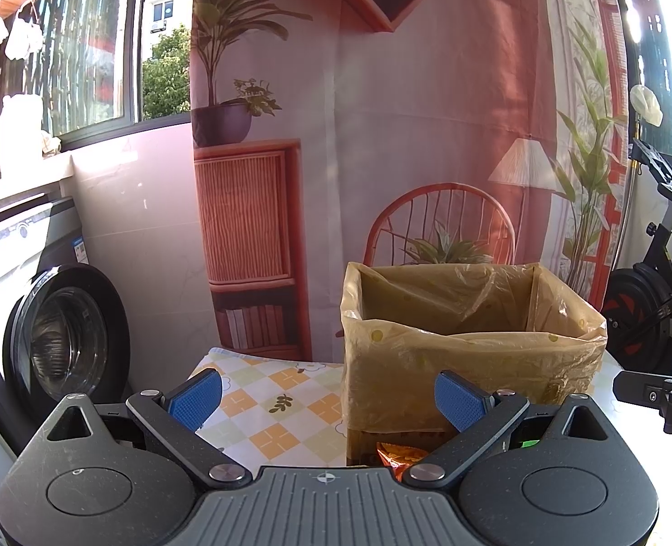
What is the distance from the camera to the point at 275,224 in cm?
66.3

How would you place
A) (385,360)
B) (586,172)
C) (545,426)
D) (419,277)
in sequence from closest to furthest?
(545,426) < (385,360) < (419,277) < (586,172)

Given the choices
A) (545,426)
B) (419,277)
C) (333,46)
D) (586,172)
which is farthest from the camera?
(586,172)

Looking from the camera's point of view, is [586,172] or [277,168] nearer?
[277,168]

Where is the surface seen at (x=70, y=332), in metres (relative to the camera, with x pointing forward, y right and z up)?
(0.823, -0.840, -0.176)

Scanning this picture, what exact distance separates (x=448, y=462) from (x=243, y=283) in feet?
2.197

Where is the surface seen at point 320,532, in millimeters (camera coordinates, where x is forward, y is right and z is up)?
(43, -2, -41)

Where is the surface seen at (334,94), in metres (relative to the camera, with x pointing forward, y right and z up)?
(0.596, -0.002, 0.346)

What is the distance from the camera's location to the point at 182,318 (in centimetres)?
105.6

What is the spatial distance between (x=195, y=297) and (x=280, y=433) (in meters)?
0.707

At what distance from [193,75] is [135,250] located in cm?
63.2

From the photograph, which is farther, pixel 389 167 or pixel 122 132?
pixel 122 132

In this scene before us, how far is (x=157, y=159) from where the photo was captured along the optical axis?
2.847ft

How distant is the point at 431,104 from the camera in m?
0.631

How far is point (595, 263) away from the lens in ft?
2.863

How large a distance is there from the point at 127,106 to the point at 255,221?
0.748 m

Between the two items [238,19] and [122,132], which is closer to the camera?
[238,19]

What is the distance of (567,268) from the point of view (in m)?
0.857

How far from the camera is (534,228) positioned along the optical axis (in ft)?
2.566

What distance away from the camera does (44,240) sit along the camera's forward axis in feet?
2.175

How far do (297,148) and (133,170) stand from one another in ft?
1.957

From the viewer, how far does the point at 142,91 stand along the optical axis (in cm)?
90.6

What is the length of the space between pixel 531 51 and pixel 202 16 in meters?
0.746
